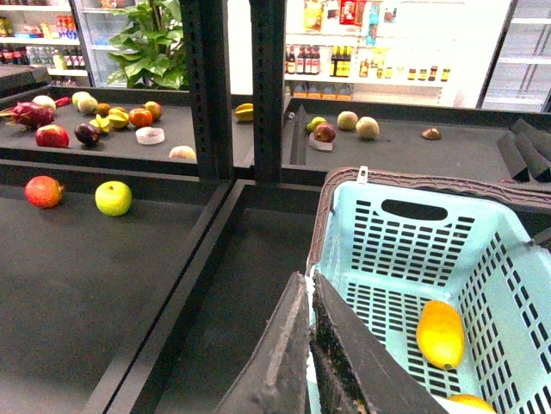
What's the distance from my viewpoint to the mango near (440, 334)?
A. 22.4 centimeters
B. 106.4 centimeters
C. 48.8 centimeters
C
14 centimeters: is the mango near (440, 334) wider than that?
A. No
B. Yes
A
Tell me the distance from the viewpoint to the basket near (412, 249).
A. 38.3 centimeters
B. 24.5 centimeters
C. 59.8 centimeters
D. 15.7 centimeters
C
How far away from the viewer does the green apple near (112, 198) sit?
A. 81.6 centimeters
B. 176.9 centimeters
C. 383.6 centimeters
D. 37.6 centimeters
A
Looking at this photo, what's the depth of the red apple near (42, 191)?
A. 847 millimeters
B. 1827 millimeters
A
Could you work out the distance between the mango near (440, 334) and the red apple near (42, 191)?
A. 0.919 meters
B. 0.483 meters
A
